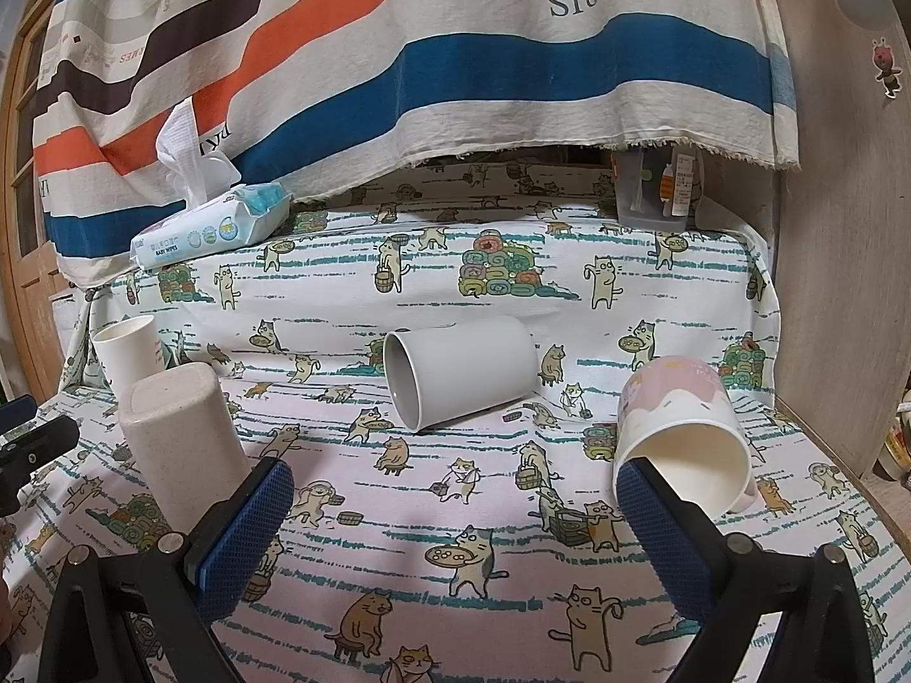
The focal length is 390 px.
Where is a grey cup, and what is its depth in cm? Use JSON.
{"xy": [460, 373], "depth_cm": 28.5}
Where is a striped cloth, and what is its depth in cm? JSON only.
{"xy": [457, 47], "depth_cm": 25.0}
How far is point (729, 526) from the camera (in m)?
0.181
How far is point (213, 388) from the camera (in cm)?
17.2
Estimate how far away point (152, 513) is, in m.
0.202
